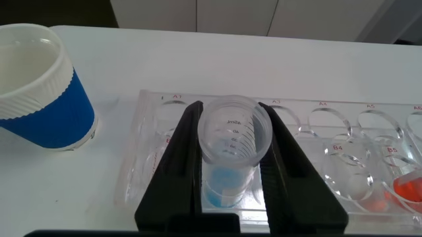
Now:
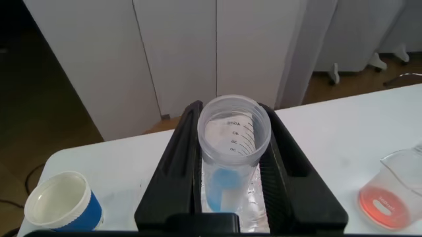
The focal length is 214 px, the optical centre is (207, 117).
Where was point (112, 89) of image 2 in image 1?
out of view
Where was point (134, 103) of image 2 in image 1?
[170, 24]
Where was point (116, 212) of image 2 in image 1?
[116, 128]
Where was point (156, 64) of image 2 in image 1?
out of view
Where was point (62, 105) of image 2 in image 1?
[93, 14]
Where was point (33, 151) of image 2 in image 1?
hidden
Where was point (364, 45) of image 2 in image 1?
out of view
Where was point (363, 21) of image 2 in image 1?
out of view
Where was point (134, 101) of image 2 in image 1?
[171, 22]
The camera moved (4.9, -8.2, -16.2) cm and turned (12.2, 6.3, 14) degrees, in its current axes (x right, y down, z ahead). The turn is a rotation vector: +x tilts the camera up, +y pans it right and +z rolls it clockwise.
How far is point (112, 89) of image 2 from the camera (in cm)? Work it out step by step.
Same point in image 1: out of view, so can't triangulate
Depth by eye ≈ 112.6 cm
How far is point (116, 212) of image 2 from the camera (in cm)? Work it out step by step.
Same point in image 1: (116, 128)
Lens distortion: small
Without the rotation = (116, 128) rotated by (-12.2, -6.3, -14) degrees = (94, 204)
Parallax in x = 94 - 116 = -22 px
Pixels from centre = 94 - 207 = -113 px
Depth = (focal length × move right - pixels from centre × move ahead) / parallax = (214 × 4.9 - (-113) × (-16.2)) / (-22) = (1048.6 - 1830.6) / (-22) = -782 / (-22) = 35.5 cm
